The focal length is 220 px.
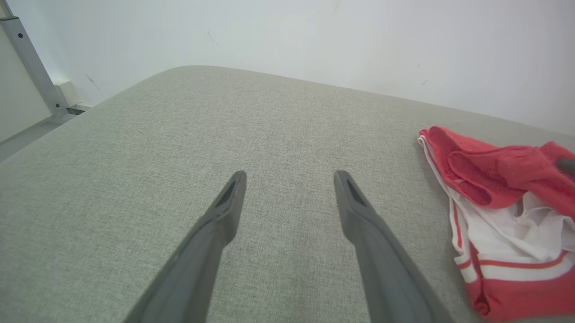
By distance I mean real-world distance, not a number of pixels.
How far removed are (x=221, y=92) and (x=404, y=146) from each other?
274mm

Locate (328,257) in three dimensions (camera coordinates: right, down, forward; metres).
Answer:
(0.030, 0.065, 0.165)

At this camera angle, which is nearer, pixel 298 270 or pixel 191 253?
pixel 191 253

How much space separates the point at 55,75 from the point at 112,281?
101.7 cm

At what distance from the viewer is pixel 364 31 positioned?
1.738 ft

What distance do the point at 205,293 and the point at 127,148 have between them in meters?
0.226

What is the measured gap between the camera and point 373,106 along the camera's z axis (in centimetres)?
35.2

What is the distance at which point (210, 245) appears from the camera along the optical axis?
2.80 inches

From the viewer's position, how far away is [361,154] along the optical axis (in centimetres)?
24.6

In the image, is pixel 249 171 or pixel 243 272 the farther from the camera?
pixel 249 171

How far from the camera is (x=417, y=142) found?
0.908 ft

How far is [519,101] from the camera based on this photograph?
22.05 inches

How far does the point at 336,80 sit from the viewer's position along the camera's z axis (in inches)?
23.98

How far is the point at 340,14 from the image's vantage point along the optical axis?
1.696ft

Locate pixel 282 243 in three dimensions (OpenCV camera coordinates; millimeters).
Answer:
(-5, 56, 168)

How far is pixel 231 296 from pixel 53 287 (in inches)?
4.55

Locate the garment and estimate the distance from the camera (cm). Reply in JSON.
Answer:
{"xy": [498, 201], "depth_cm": 18.5}

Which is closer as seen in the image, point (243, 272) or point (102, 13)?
point (243, 272)
